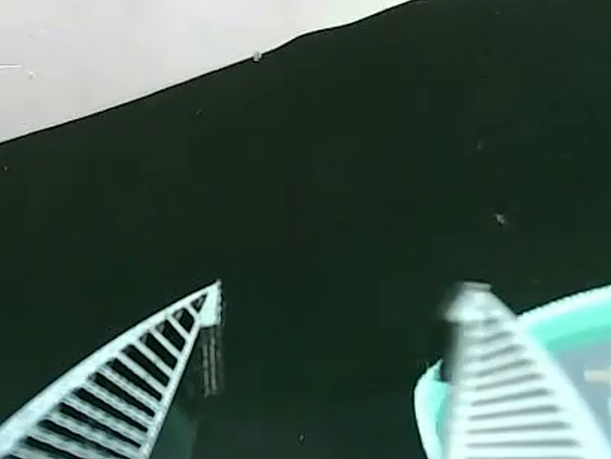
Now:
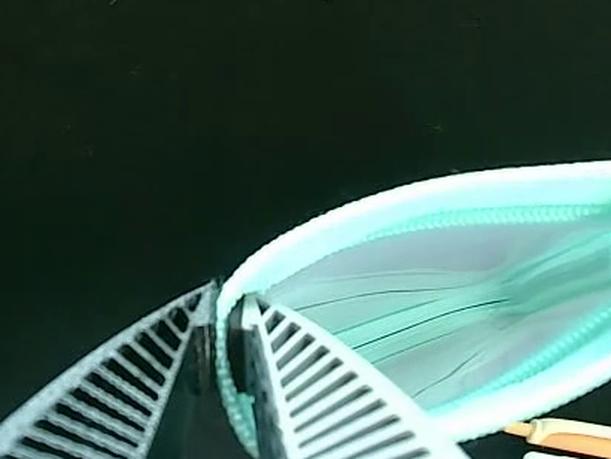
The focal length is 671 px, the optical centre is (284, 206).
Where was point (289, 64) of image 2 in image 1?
[345, 127]
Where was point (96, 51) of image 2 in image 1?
[191, 153]
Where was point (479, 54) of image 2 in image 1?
[502, 81]
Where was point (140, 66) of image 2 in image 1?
[227, 157]
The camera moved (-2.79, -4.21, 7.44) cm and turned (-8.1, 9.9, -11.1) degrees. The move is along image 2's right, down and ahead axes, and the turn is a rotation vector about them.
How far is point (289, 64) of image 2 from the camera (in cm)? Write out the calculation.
Match in image 1: (345, 127)
Lens distortion: small
With the camera's turn undone = (345, 127) rotated by (8.1, -9.9, 11.1) degrees = (253, 32)
Shift in x = 253 - 289 = -36 px
Pixels from centre = 253 - 284 = -31 px
Depth = (focal length * move right - pixels from centre * move ahead) / shift = (671 * (-2.79) - (-31) * 7.44) / (-36) = (-1872.09 - (-230.64)) / (-36) = -1641.45 / (-36) = 45.6 cm
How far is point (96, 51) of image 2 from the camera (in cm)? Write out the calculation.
Match in image 1: (191, 153)
Lens distortion: small
With the camera's turn undone = (191, 153) rotated by (8.1, -9.9, 11.1) degrees = (88, 22)
Shift in y = 22 - 51 = -29 px
Pixels from centre = 22 - 206 = -184 px
Depth = (focal length * move down - pixels from centre * move ahead) / shift = (671 * (-4.21) - (-184) * 7.44) / (-29) = (-2824.91 - (-1368.96)) / (-29) = -1455.95 / (-29) = 50.2 cm
